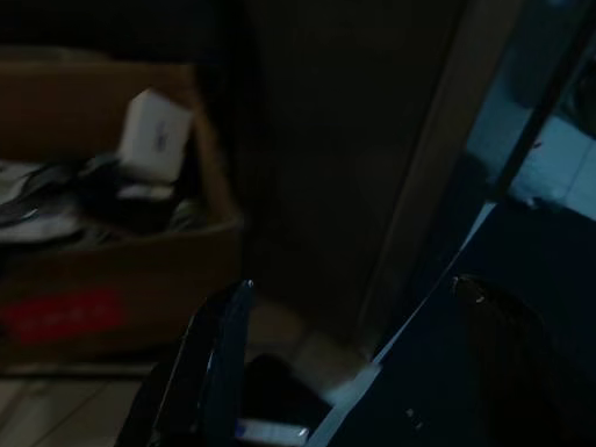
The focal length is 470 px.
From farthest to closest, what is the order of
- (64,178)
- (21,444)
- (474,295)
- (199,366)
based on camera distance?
(21,444) → (64,178) → (474,295) → (199,366)

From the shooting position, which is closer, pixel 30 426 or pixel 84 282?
pixel 84 282

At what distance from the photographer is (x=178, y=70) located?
55.1cm

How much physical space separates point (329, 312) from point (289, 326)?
0.327 ft

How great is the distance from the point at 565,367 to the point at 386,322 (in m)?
0.731

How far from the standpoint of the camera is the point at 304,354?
0.889m

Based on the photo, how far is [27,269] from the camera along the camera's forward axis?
0.342 meters

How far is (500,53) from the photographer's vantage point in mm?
451

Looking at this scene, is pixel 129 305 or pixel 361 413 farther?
pixel 361 413

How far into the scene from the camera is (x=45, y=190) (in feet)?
1.542

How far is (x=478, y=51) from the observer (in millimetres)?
463

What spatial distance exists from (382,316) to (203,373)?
2.408ft

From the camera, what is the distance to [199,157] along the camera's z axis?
548 mm

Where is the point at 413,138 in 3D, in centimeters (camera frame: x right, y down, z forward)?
(13.8, -10.1, 55.9)

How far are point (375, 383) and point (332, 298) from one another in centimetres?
18.2

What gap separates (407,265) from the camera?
0.678 m

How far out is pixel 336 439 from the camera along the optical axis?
0.787 meters

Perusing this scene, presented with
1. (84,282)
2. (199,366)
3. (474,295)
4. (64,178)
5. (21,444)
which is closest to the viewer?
(199,366)

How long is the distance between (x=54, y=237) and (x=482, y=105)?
1.447 feet

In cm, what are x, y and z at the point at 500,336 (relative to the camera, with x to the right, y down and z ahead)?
(3.7, 2.0, 8.4)

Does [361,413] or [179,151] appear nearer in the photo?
[179,151]

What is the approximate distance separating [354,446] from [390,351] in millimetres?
199

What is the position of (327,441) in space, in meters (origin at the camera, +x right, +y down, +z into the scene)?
(0.049, 0.365, 0.783)
